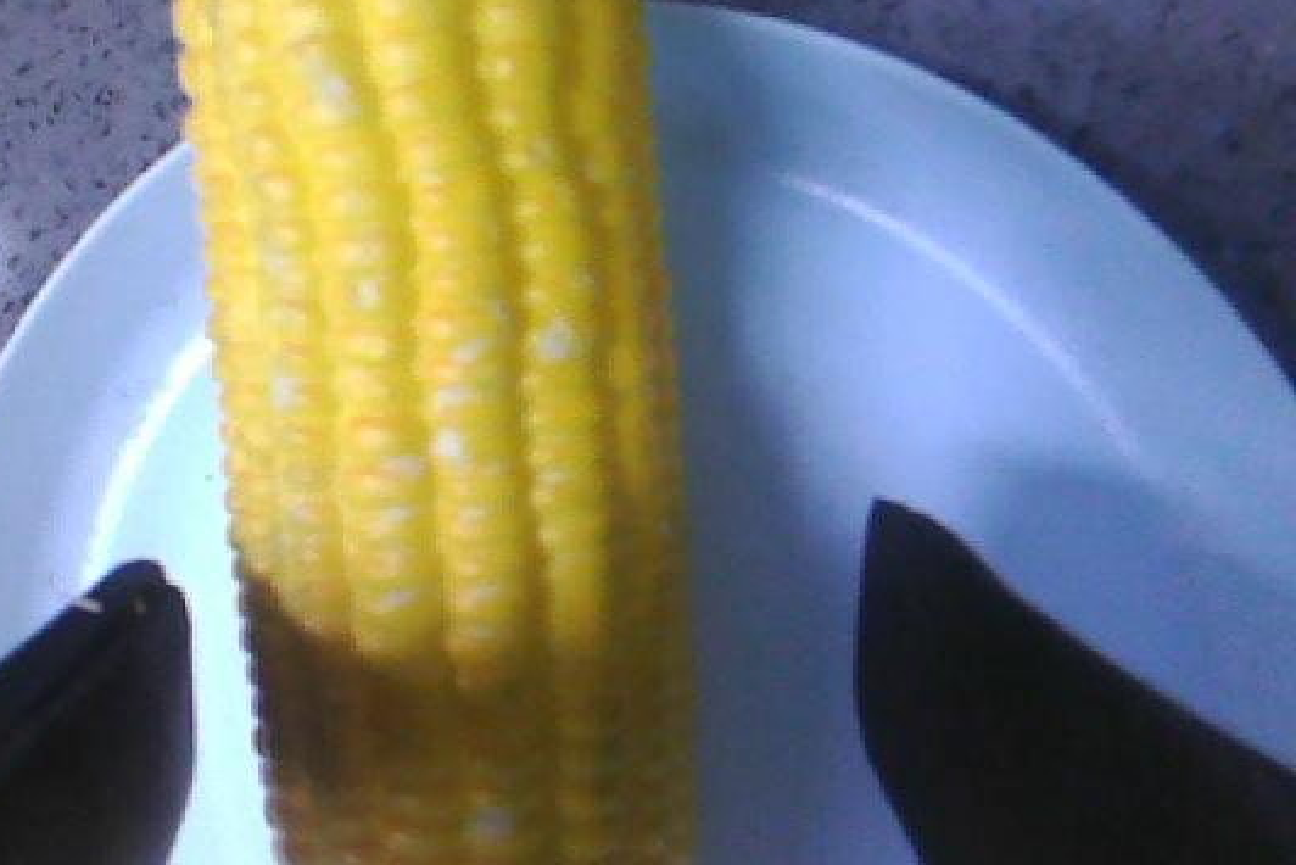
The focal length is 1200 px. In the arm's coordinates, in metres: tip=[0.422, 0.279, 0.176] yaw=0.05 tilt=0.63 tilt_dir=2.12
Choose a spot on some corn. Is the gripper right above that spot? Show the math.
Corn: at (410, 8)
Spot straight below the gripper: (539, 639)
Error right in the image: about -0.003 m
Error up in the image: about 0.057 m
Image right, in the arm's axes = (cos(yaw), sin(yaw)) = (cos(0.05), sin(0.05)) = (0.999, 0.050)
Image up, in the arm's axes = (-sin(yaw), cos(yaw)) = (-0.050, 0.999)
Move = error right * image right + error up * image up = -0.003 * (0.999, 0.050) + 0.057 * (-0.050, 0.999) = (-0.006, 0.057) m
New position = tip + move = (0.422, 0.279) + (-0.006, 0.057) = (0.416, 0.336) m
Length of the move = sqrt((-0.006)^2 + 0.057^2) = 0.057 m
Lined up (within 0.02 m)? 0.057 >= 0.02, so no
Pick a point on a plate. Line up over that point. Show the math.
Plate: at (931, 315)
Spot straight below the gripper: (539, 639)
Error right in the image: about 0.039 m
Error up in the image: about 0.035 m
Image right, in the arm's axes = (cos(yaw), sin(yaw)) = (cos(0.05), sin(0.05)) = (0.999, 0.050)
Image up, in the arm's axes = (-sin(yaw), cos(yaw)) = (-0.050, 0.999)
Move = error right * image right + error up * image up = 0.039 * (0.999, 0.050) + 0.035 * (-0.050, 0.999) = (0.037, 0.037) m
New position = tip + move = (0.422, 0.279) + (0.037, 0.037) = (0.459, 0.316) m
Length of the move = sqrt(0.037^2 + 0.037^2) = 0.052 m
Lined up before moving (within 0.02 m)? 0.052 >= 0.02, so no
